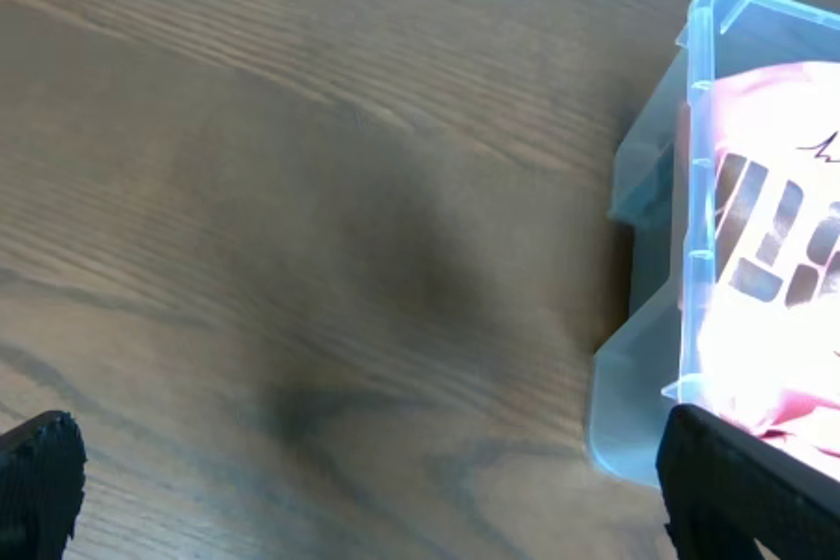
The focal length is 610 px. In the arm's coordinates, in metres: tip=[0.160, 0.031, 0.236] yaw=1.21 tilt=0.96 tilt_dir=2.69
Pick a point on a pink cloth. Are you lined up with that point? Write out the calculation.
Pink cloth: at (826, 336)
Going straight down, the gripper lands at: (293, 518)
Gap right in the image ≈ 0.201 m
Gap up in the image ≈ 0.060 m
Image right, in the arm's axes = (cos(yaw), sin(yaw)) = (cos(1.21), sin(1.21)) = (0.353, 0.936)
Image up, in the arm's axes = (-sin(yaw), cos(yaw)) = (-0.936, 0.353)
Move = gap right · image right + gap up · image up = 0.201 · (0.353, 0.936) + 0.060 · (-0.936, 0.353) = (0.015, 0.209) m
Target = tip + move = (0.160, 0.031) + (0.015, 0.209) = (0.175, 0.240) m
Length of the move = √(0.015² + 0.209²) = 0.210 m
Lined up (within 0.02 m)? 0.210 ≥ 0.02, so no
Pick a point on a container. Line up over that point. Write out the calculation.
Container: at (751, 28)
Going straight down, the gripper lands at: (293, 518)
Gap right in the image ≈ 0.265 m
Gap up in the image ≈ 0.272 m
Image right, in the arm's axes = (cos(yaw), sin(yaw)) = (cos(1.21), sin(1.21)) = (0.353, 0.936)
Image up, in the arm's axes = (-sin(yaw), cos(yaw)) = (-0.936, 0.353)
Move = gap right · image right + gap up · image up = 0.265 · (0.353, 0.936) + 0.272 · (-0.936, 0.353) = (-0.161, 0.344) m
Target = tip + move = (0.160, 0.031) + (-0.161, 0.344) = (-0.001, 0.375) m
Length of the move = √((-0.161)² + 0.344²) = 0.380 m
Already lined up (within 0.02 m)? 0.380 ≥ 0.02, so no
